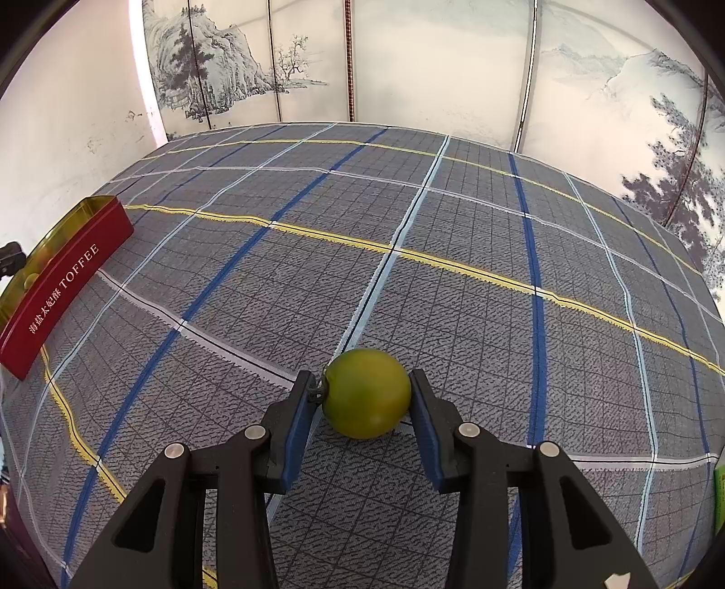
Can you tell if point column 236, row 196 is more than 17 centimetres away from the camera? Return a boolean.

True

How far off is point column 166, row 332 from whoever took this picture? Give it in centimeters.

14.7

Point column 128, row 352 and point column 166, row 332: distance? Give it in centimeters.

3.5

